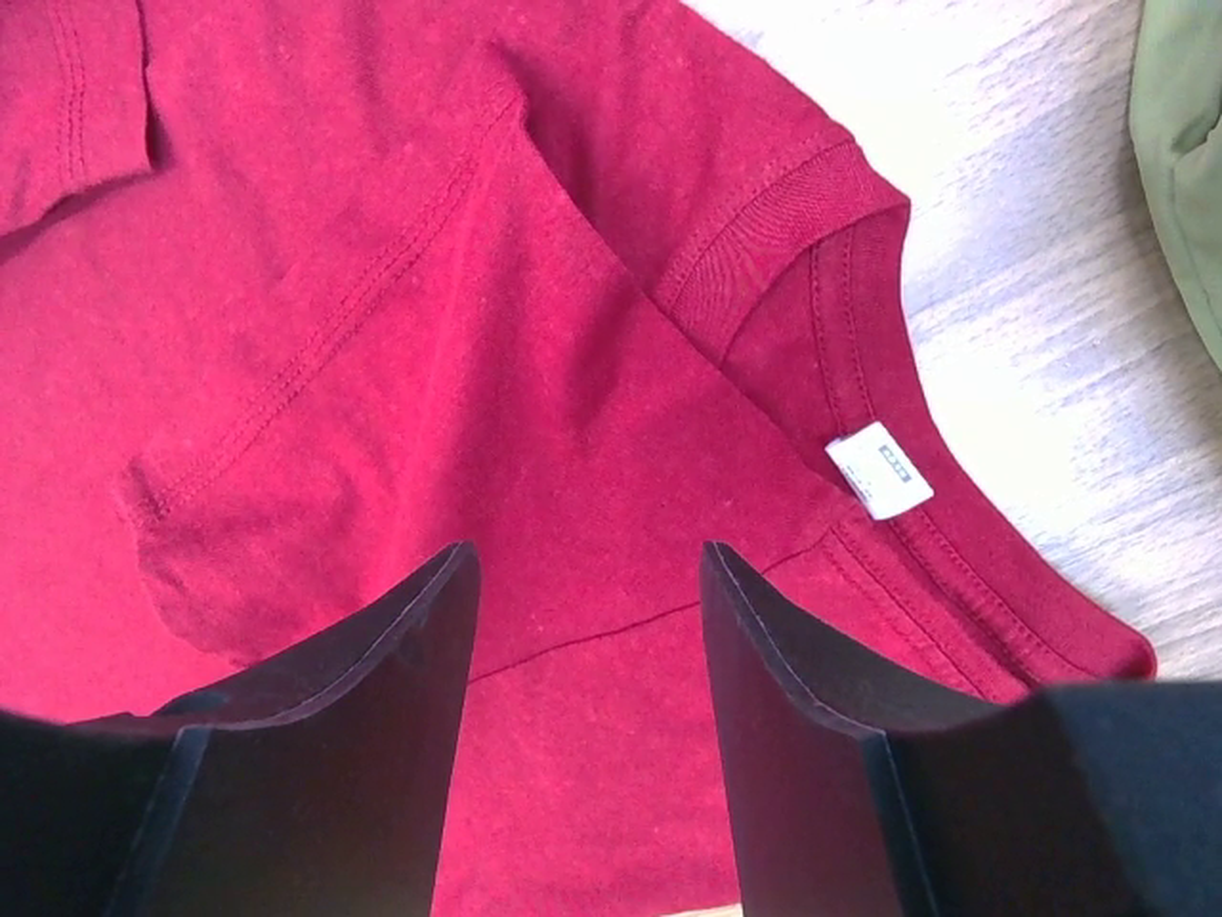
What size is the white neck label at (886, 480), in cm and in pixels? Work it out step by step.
True size: about 2.5 cm
Edges: (854, 434), (906, 509)
Size in pixels = sqrt((906 - 854)^2 + (509 - 434)^2) = 91 px
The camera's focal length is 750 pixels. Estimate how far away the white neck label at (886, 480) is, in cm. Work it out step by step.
Distance from the camera = focal length * true size / size in pixels = 750 * 2.5 / 91 = 20.6 cm
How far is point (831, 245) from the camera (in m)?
0.198
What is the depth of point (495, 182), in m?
0.204
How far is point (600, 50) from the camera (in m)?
0.196
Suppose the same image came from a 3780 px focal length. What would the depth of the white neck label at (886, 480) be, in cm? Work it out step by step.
Distance from the camera = focal length * true size / size in pixels = 3780 * 2.5 / 91 = 103.8 cm
